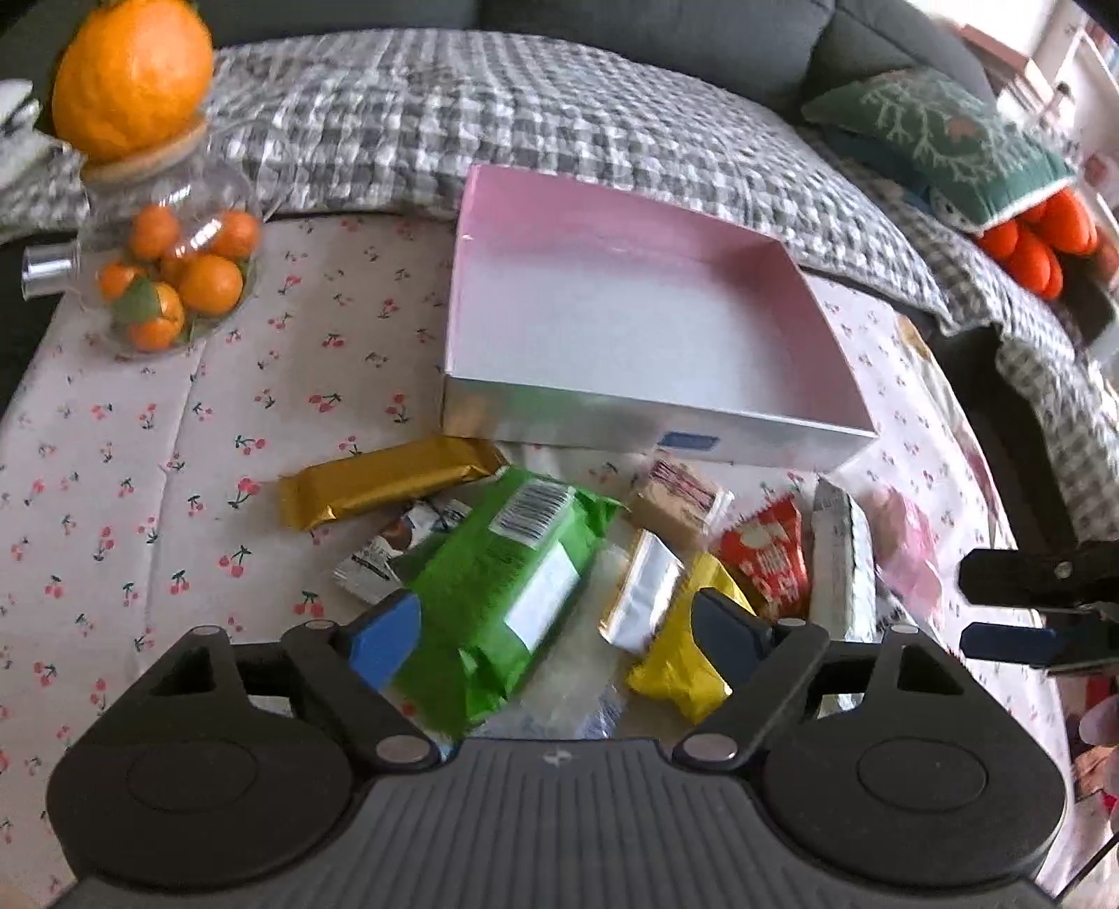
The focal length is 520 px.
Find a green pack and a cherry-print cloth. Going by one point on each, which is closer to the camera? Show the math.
Green pack: at (506, 600), depth: about 17.1 cm
Cherry-print cloth: at (175, 447), depth: about 21.9 cm
Compare the depths: 17.1 < 21.9
Closer: green pack
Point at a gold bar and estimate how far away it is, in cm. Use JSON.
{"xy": [392, 482], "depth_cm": 22.4}
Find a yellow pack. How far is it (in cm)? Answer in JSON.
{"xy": [682, 658], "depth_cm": 17.7}
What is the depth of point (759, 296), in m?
0.372
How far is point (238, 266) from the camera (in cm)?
26.1
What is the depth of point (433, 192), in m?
0.319
